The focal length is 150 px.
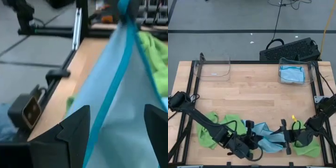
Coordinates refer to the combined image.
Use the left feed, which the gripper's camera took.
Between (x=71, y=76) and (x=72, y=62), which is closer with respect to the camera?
(x=71, y=76)

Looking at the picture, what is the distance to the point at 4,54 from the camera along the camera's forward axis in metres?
2.239

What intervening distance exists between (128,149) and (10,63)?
2.084 metres

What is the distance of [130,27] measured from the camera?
127mm

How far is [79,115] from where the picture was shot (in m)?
0.086

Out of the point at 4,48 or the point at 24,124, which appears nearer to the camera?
the point at 24,124

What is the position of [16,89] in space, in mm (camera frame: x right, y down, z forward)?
(-657, 53, 1577)

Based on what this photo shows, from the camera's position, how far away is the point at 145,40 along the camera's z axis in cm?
42.5

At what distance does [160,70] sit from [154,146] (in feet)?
1.069

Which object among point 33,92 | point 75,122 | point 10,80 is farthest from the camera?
point 10,80

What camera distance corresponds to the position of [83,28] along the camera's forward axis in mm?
583

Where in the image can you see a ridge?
(126, 28)

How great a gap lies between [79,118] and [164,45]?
18.00 inches

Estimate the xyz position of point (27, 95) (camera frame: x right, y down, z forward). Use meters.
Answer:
(-0.095, 0.020, 0.273)

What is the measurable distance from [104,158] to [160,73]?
25.4 centimetres

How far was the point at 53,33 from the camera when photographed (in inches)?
24.77

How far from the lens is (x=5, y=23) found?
3.201m

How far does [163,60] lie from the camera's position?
40.9 cm
